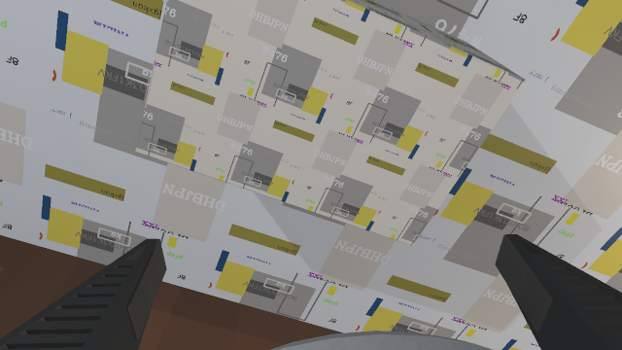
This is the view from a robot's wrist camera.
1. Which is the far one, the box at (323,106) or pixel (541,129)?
pixel (541,129)
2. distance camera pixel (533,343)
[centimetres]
44.1 cm
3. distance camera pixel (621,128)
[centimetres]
31.6 cm
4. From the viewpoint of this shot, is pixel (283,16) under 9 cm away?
no
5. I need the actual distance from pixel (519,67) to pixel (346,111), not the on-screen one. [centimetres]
16.2 cm
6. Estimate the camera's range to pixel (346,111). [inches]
8.3 in
